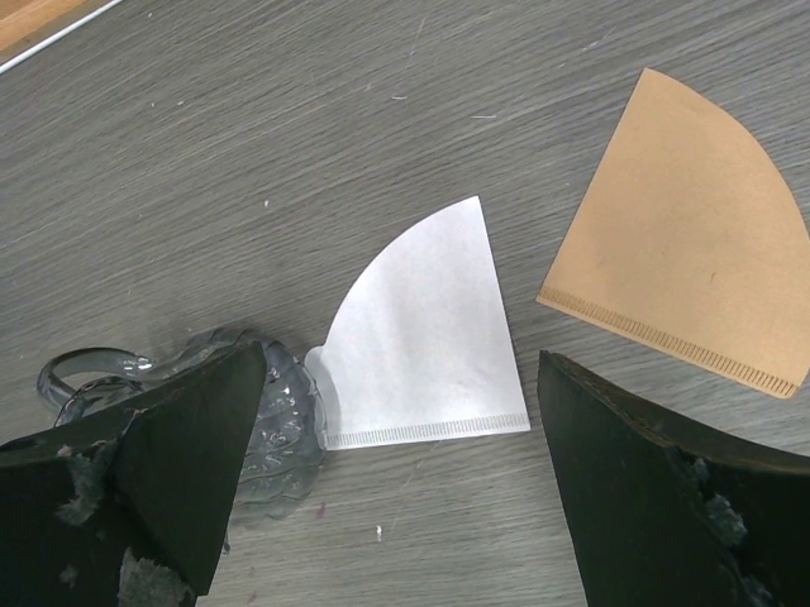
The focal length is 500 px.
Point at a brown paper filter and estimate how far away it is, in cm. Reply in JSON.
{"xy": [685, 253], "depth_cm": 22.2}
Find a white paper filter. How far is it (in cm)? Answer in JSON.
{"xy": [414, 366], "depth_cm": 25.8}
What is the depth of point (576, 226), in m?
0.236
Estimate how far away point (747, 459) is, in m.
0.068
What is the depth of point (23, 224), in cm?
34.4
